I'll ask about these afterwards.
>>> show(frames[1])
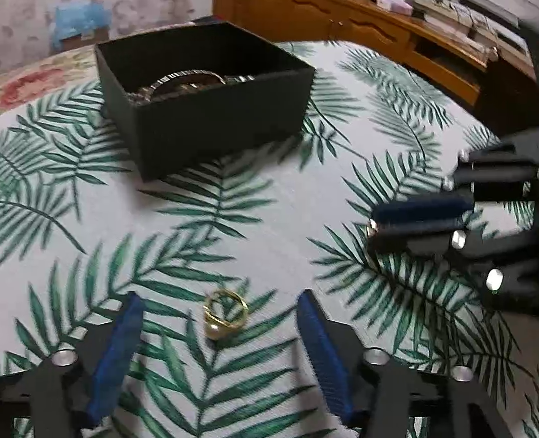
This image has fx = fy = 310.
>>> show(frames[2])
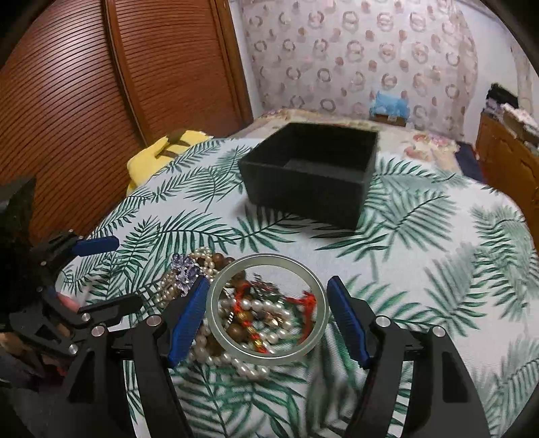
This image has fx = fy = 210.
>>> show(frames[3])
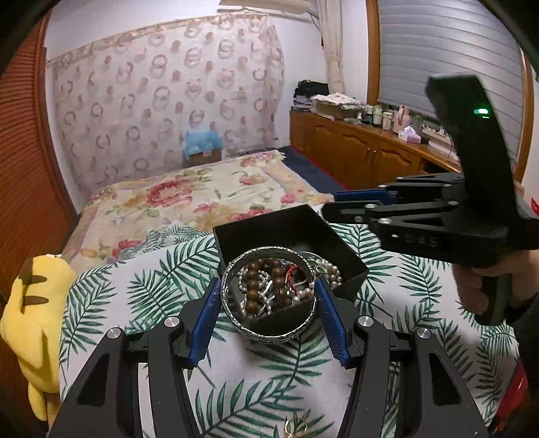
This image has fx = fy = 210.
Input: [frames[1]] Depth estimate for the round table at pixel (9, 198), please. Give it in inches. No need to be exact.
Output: 6
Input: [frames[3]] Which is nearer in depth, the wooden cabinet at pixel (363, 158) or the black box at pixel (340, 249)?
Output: black box
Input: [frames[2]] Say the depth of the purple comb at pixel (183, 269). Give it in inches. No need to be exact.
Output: 6
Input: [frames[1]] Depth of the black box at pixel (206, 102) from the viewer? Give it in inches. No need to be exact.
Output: 6
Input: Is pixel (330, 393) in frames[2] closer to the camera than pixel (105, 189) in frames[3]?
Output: Yes.
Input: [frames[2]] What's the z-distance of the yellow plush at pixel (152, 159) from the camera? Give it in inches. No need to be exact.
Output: 23
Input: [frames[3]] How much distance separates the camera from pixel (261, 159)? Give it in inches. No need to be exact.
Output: 52
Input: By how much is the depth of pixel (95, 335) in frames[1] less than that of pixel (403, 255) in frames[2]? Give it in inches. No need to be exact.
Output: 3
